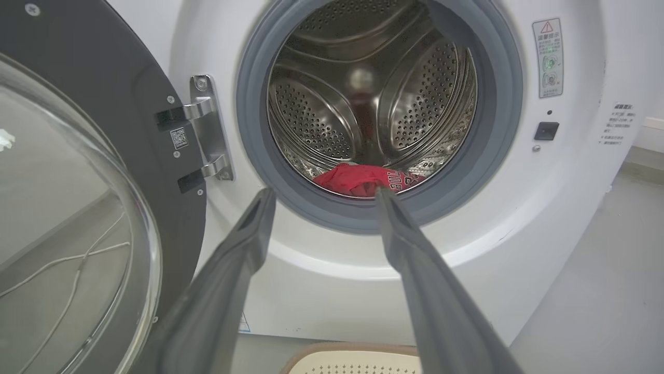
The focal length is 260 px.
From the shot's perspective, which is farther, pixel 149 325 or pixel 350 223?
pixel 350 223

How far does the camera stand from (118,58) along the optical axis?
0.21 meters

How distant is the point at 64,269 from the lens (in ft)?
0.70

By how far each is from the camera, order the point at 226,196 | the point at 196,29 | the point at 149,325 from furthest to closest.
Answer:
the point at 226,196 > the point at 196,29 > the point at 149,325

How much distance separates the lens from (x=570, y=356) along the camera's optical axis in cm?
50.5

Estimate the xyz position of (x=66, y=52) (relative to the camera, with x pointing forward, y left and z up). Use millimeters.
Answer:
(180, 196, 95)

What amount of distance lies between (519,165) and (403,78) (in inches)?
15.71

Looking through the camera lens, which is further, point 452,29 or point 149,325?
point 452,29

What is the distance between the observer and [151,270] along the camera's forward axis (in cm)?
19.8

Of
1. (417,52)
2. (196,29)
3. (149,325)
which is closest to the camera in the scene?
(149,325)

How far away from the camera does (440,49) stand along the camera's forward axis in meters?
0.60

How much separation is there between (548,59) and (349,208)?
12.31 inches

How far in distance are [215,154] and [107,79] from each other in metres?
0.15

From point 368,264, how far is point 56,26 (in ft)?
1.47

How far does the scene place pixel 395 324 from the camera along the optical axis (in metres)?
0.48

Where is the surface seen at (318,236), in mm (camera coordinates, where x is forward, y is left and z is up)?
(415, 19, -90)

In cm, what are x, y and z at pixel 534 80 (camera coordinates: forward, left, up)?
(27.4, -22.3, 11.0)

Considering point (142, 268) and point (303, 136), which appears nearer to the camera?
point (142, 268)

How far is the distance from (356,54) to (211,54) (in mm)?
409

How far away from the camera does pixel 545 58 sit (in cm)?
26.1

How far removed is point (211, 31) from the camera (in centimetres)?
28.0

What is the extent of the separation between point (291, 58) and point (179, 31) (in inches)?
15.94

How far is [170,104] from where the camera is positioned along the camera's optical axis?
262 millimetres
